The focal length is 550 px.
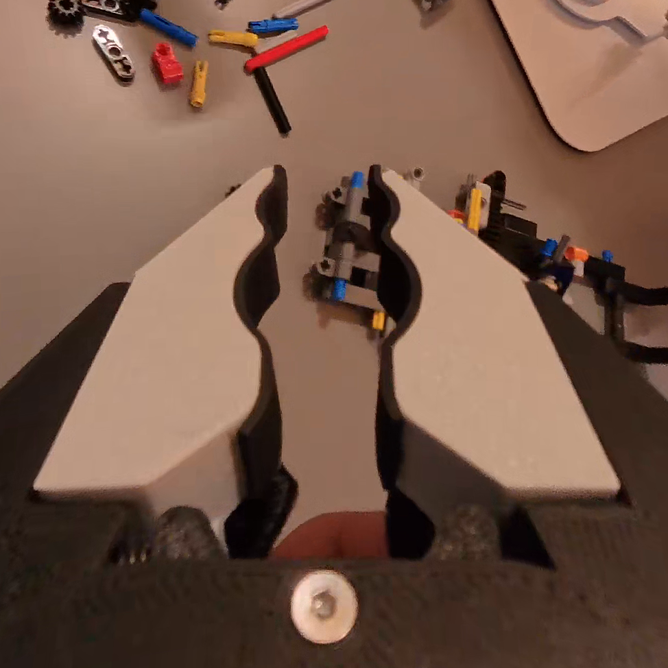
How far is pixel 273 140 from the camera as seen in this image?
23.0cm

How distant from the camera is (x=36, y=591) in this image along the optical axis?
60 mm

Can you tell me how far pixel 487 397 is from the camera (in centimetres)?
7.7

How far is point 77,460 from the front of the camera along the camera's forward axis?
0.070 m

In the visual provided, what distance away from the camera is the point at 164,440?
72mm

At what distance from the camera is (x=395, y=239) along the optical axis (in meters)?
0.103

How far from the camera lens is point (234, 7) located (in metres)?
0.223

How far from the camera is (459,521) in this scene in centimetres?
6.5

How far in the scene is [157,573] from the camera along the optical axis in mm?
57
